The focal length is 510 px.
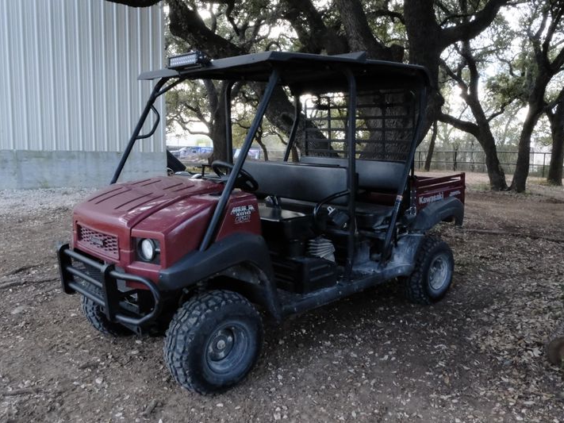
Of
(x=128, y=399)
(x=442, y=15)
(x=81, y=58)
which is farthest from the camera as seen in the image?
(x=442, y=15)

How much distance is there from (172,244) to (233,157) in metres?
2.06

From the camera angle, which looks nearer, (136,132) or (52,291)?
(136,132)

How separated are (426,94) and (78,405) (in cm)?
336

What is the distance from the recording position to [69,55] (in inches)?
408

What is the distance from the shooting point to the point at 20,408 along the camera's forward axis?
114 inches

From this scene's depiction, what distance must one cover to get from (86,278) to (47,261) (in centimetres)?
287

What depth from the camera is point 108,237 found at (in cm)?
303

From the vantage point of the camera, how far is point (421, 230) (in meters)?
4.38

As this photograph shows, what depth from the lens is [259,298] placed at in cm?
326

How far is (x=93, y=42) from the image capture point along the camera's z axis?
1055 cm

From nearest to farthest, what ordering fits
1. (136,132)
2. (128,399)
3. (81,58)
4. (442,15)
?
(128,399), (136,132), (81,58), (442,15)

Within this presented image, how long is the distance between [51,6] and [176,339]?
31.2ft

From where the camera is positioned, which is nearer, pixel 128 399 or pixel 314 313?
pixel 128 399

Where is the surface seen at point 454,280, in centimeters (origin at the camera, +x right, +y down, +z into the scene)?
(179, 72, 524)

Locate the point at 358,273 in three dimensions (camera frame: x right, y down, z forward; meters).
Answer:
(0.61, 0.49, 4.01)

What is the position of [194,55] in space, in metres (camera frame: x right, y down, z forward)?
(-0.55, -0.99, 3.23)

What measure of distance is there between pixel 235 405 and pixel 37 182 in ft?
29.2

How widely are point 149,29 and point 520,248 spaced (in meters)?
8.87

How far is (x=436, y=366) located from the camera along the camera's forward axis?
11.1 ft

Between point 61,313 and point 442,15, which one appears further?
point 442,15

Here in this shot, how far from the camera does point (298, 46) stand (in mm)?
12566

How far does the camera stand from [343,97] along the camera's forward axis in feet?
16.0
